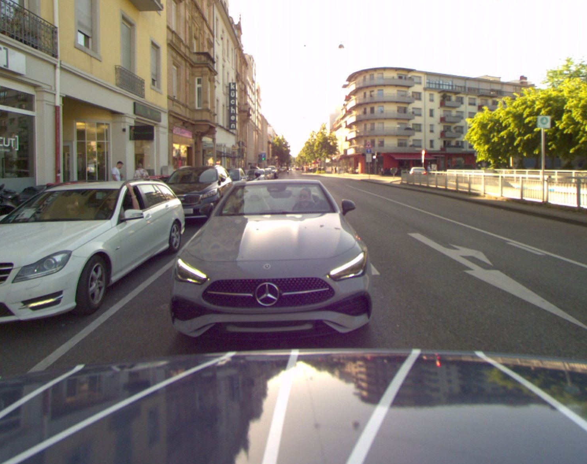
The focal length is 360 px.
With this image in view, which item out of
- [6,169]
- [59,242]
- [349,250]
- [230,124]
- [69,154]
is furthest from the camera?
[230,124]

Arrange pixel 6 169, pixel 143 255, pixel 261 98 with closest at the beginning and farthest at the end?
1. pixel 143 255
2. pixel 6 169
3. pixel 261 98

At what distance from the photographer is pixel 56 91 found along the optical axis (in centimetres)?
956

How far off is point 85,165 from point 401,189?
18.9m

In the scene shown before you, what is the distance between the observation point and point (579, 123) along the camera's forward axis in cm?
2376

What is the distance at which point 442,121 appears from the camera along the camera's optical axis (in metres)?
63.2

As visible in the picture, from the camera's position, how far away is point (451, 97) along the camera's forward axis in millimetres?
63723

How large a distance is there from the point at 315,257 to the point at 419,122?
64675 mm

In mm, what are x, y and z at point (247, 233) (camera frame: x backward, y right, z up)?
(-3951, -500, 0)

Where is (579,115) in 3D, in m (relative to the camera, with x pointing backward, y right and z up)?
(-23.33, 19.51, 7.91)

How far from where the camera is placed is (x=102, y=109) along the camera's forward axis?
477 inches

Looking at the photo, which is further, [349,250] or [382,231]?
[382,231]

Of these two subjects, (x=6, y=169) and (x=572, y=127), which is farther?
(x=572, y=127)

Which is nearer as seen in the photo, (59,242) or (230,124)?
(59,242)

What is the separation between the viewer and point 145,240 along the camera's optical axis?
5.52 metres

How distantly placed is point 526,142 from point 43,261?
33112 millimetres

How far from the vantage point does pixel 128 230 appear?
4867 mm

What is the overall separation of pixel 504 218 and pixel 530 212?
1284 millimetres

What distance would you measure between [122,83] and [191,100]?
31.6ft

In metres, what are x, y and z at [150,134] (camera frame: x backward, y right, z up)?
(-14.26, -5.89, 3.98)

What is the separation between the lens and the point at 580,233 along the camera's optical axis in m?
9.08

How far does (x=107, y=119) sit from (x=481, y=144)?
3157 centimetres

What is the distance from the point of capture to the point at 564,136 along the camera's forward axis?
25.5 m
